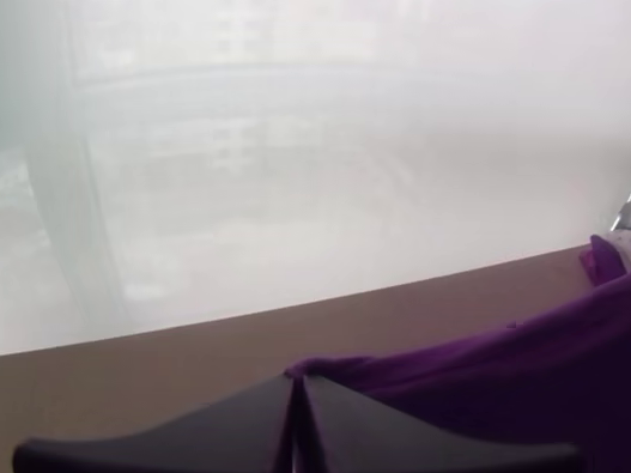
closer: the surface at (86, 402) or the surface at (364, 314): the surface at (86, 402)
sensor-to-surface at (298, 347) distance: 42.4 cm
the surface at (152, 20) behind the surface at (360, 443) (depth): 37.4 cm
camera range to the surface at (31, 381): 33.6 cm
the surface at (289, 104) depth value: 57.2 cm
